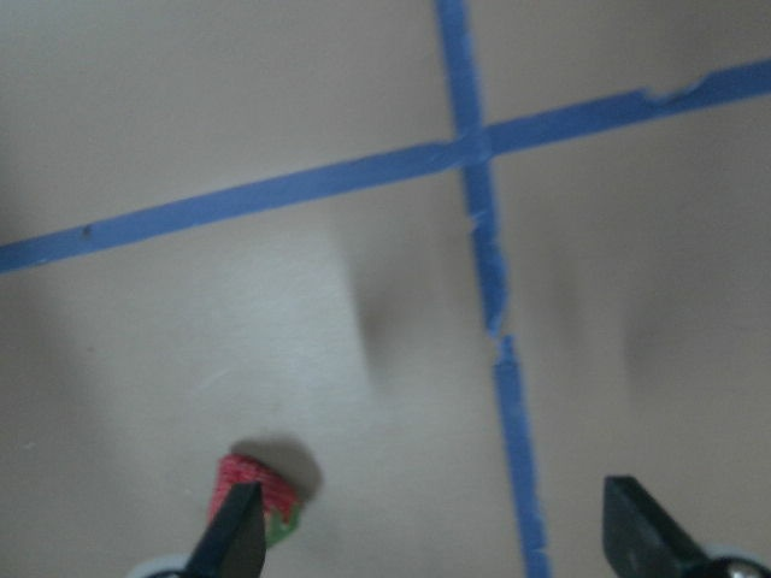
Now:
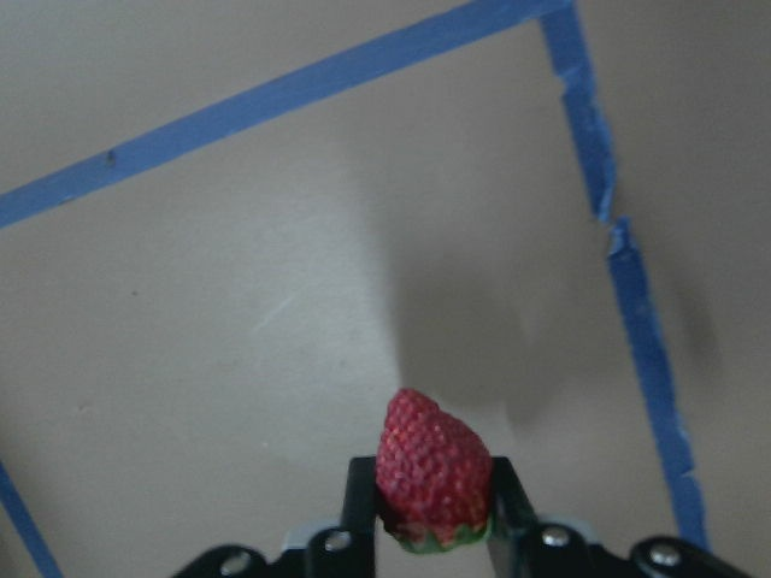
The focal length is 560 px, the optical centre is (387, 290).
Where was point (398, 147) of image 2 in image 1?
[331, 257]
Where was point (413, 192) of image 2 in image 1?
[340, 294]
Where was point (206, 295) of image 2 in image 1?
[154, 357]
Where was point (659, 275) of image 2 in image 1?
[532, 385]
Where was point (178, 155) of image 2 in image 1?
[146, 238]
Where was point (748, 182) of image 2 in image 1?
[604, 321]
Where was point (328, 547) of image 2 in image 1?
on the gripper
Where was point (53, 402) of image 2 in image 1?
[0, 435]
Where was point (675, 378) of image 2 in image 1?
[539, 471]
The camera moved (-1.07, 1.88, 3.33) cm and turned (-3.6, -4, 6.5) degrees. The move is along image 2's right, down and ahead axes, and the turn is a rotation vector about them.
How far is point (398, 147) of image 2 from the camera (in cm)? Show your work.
In image 1: (331, 257)
Lens distortion: small
Without the rotation = (331, 257) rotated by (3.6, 4, -6.5) degrees = (365, 226)
Parallax in y = 226 - 147 = 79 px
Pixels from centre = 226 - 290 = -64 px
Depth = (focal length · move down - pixels from centre · move ahead) / parallax = (560 · 1.88 - (-64) · 3.33) / 79 = (1052.8 - (-213.12)) / 79 = 1265.92 / 79 = 16.0 cm
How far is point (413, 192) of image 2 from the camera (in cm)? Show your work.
In image 1: (340, 294)
Lens distortion: small
Without the rotation = (340, 294) rotated by (3.6, 4, -6.5) degrees = (378, 262)
Parallax in y = 262 - 192 = 70 px
Pixels from centre = 262 - 290 = -28 px
Depth = (focal length · move down - pixels from centre · move ahead) / parallax = (560 · 1.88 - (-28) · 3.33) / 70 = (1052.8 - (-93.24)) / 70 = 1146.04 / 70 = 16.4 cm
